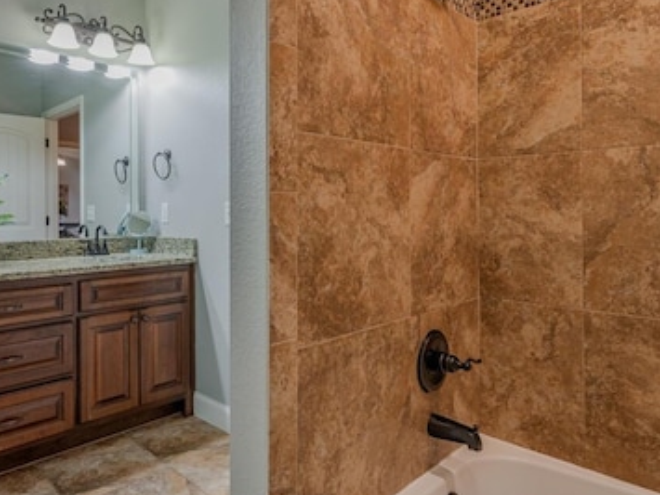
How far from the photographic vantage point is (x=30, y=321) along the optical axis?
2.05 metres

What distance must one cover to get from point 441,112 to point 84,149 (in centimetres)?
225

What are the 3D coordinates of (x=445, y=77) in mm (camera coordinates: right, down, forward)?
(351, -545, 1568)

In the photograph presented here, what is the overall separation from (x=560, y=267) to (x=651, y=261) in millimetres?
223

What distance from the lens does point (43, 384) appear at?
2.13 meters

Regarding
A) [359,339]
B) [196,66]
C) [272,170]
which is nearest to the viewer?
[272,170]

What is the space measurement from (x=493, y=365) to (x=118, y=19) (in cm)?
287

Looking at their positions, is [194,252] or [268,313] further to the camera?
[194,252]

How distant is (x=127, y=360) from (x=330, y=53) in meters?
2.03

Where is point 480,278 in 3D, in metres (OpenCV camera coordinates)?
(0.50, 0.10, 1.81)

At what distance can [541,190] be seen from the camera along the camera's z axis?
1660 millimetres

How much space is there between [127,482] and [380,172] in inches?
70.6

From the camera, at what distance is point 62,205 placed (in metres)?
2.69

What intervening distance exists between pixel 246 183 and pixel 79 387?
1826 millimetres

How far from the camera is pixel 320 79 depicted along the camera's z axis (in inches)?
43.4

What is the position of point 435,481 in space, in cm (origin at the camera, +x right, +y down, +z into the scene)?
(28, 66, 153)

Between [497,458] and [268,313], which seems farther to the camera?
[497,458]

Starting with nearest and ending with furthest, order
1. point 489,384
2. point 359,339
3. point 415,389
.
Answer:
point 359,339 → point 415,389 → point 489,384

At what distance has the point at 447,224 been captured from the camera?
63.6 inches

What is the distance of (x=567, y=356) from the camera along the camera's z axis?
167 centimetres

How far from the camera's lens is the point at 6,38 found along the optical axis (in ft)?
7.72

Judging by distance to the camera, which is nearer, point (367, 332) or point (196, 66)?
point (367, 332)

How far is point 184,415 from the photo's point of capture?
2.81m
